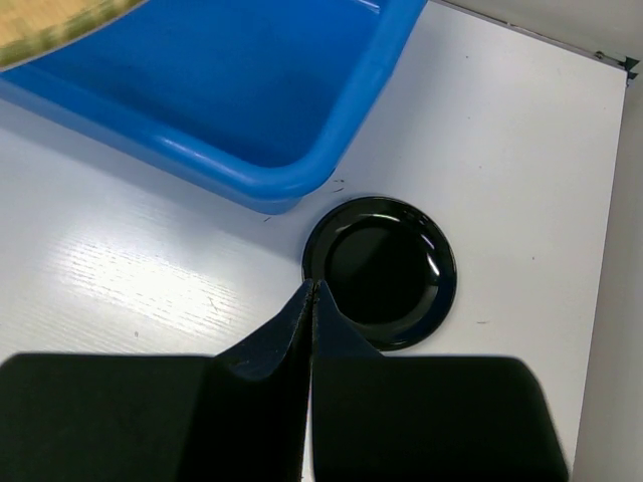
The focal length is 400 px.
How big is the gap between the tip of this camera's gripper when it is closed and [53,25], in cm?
18.6

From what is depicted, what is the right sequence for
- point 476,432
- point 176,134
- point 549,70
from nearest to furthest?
point 476,432 → point 176,134 → point 549,70

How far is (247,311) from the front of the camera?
371mm

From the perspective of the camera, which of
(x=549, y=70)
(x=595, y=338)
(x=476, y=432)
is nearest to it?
(x=476, y=432)

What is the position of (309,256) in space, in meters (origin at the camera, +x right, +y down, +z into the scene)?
(-0.019, 0.017, 0.373)

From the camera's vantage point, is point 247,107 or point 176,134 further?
point 247,107

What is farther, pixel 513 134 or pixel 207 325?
pixel 513 134

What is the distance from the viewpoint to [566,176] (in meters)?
0.446

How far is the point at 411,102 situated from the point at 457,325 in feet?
0.833

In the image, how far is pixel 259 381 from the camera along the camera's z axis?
42mm

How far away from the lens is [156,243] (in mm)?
380

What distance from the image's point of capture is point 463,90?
0.466m

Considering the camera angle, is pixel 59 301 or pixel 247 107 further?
pixel 247 107

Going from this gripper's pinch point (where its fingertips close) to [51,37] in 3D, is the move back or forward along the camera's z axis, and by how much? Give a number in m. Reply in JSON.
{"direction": "forward", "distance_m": 0.044}

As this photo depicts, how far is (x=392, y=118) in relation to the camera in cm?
44.6

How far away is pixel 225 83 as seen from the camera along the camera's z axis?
0.433 meters

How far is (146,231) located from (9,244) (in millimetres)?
124

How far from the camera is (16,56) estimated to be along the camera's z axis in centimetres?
19.0

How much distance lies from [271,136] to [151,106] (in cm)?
13.2

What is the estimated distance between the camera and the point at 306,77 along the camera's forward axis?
1.455 feet

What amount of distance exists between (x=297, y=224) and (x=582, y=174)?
331 mm

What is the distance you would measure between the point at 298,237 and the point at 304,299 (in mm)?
276

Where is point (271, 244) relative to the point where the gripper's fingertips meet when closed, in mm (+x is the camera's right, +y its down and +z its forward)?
(-52, -13, 242)

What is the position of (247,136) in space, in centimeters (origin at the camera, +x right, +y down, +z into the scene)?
(-8.8, -10.8, 41.8)

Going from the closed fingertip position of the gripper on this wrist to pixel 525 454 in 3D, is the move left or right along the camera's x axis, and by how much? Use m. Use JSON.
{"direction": "right", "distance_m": 0.020}

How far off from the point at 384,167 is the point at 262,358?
1.221ft

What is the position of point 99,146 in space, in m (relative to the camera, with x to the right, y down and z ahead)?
(-0.237, -0.095, 0.401)
